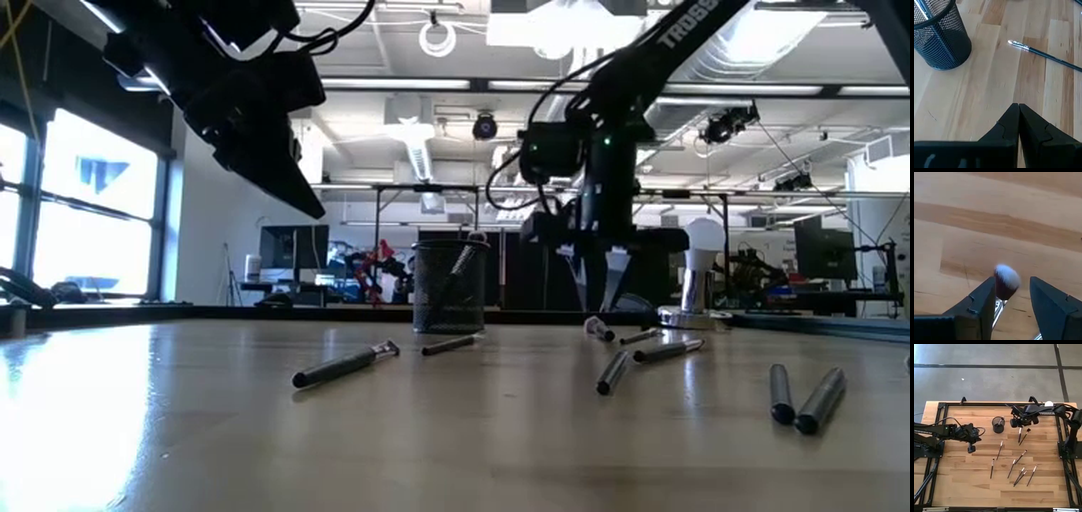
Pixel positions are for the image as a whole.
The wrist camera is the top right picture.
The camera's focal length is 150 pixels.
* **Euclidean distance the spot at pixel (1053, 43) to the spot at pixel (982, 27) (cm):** 12.9
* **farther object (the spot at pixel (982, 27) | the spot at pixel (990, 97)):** spot at pixel (982, 27)
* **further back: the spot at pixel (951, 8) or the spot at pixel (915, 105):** spot at pixel (915, 105)
